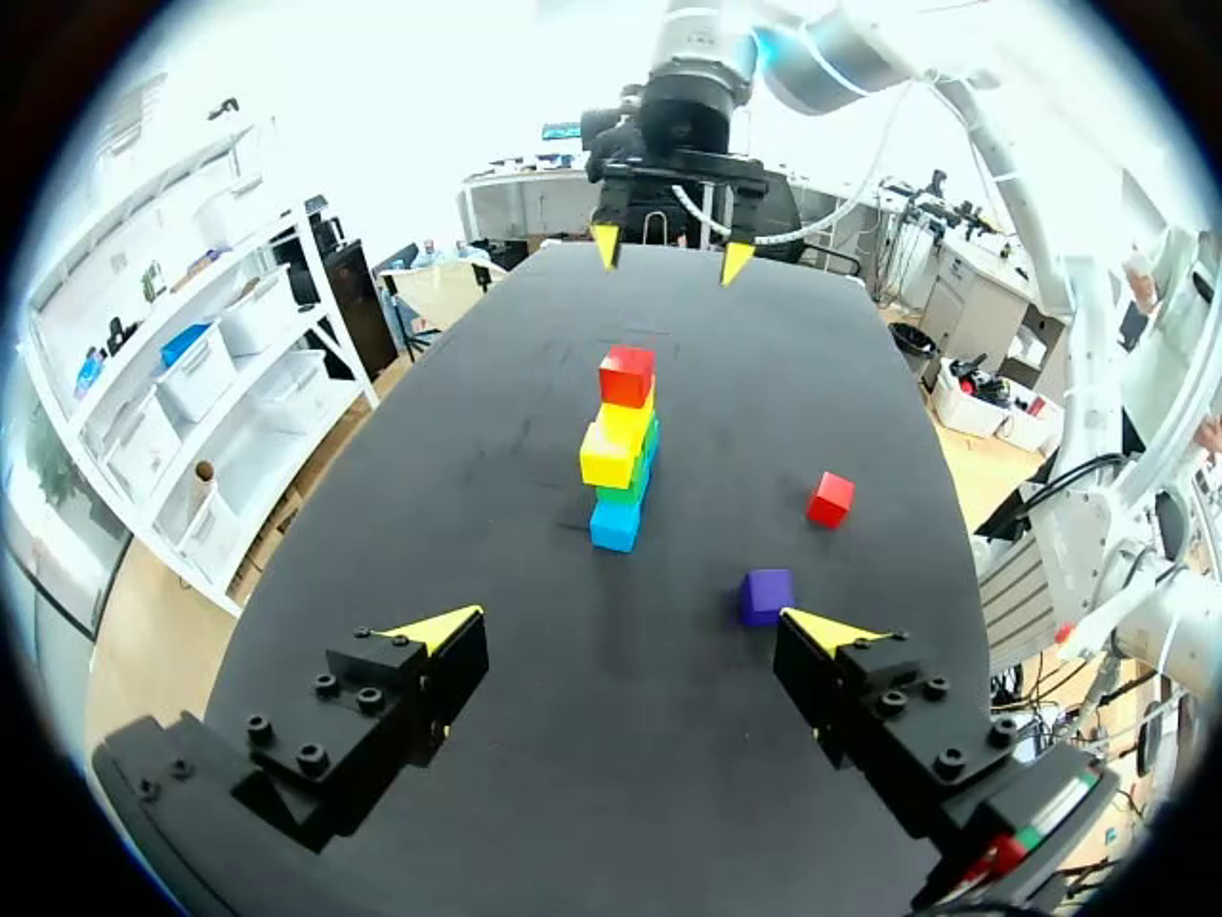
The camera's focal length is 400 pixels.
For the yellow cube @ (604, 457), the width is 3.3 cm.
Between the yellow cube @ (604, 457) and the red cube @ (829, 505), the object deeper in the scene is the red cube.
In camera coordinates, the purple cube @ (766, 587) has a depth of 25.0 cm.
